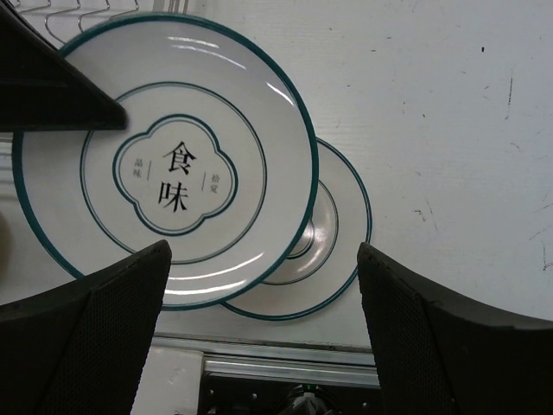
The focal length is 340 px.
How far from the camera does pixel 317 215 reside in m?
0.323

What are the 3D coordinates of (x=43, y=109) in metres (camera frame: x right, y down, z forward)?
(-0.120, -0.053, 0.173)

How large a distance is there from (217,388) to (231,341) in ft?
0.142

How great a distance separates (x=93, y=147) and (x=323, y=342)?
0.808 feet

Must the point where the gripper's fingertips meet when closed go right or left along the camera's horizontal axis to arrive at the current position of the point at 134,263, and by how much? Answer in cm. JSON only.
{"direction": "left", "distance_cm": 4.2}

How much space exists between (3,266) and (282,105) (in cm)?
33.9

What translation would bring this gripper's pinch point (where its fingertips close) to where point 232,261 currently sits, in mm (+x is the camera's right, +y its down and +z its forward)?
(-22, 15, 71)

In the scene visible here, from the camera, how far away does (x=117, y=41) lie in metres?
0.190

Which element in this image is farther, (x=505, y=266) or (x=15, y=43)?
(x=505, y=266)

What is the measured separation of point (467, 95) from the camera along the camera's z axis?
1.091 feet

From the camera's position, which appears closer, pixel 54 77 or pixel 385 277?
pixel 385 277

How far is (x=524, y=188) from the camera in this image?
0.315 meters

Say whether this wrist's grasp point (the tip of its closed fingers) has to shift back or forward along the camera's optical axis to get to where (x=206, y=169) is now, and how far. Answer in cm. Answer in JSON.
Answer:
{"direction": "forward", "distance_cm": 6.4}

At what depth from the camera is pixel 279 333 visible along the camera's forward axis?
0.315 metres

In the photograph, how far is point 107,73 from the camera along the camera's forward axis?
0.193 meters

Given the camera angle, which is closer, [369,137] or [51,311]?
[51,311]

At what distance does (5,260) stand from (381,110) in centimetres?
41.3

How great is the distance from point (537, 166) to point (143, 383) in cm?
42.4

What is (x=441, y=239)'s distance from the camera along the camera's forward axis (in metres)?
0.315

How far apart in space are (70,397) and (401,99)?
0.348 meters

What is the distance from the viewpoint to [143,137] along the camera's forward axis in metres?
0.208

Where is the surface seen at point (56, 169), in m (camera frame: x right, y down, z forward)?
(-0.131, -0.026, 0.199)

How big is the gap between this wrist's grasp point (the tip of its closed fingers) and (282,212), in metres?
0.066

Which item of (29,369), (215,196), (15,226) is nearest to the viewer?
(29,369)

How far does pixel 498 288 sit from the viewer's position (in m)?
0.305

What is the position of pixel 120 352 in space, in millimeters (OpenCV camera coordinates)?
(-48, 43, 103)

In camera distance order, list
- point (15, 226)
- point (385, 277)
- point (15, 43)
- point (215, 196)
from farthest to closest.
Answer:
point (15, 226)
point (215, 196)
point (15, 43)
point (385, 277)
